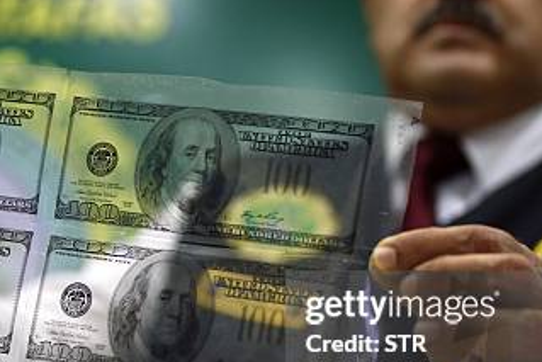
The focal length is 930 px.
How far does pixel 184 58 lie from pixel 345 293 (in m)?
0.77

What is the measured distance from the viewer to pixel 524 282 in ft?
1.41

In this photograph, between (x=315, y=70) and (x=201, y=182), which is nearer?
(x=201, y=182)

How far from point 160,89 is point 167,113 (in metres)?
0.01

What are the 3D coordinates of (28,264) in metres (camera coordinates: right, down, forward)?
(-0.13, 0.04, 0.47)

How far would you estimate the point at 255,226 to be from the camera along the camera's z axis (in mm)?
458

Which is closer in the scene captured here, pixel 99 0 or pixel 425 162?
pixel 425 162

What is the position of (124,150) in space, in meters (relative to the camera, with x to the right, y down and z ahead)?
(-0.07, -0.02, 0.48)

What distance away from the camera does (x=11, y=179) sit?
1.58ft

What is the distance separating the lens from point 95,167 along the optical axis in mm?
476

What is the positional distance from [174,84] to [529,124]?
555mm

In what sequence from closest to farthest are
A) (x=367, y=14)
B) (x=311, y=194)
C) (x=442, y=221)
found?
(x=311, y=194) → (x=442, y=221) → (x=367, y=14)

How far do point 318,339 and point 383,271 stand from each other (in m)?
0.05

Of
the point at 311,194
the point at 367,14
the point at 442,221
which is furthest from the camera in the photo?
the point at 367,14

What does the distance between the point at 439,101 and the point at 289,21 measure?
0.34 meters

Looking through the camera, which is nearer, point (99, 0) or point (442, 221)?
point (442, 221)

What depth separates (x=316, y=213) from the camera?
455 mm

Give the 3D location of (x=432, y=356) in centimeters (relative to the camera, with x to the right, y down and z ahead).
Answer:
(8, 8, 44)

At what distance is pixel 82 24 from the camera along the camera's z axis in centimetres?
115

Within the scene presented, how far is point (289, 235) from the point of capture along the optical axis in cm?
46

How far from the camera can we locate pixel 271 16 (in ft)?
3.98

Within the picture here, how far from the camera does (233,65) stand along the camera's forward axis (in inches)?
45.9

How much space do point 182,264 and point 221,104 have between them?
0.08m
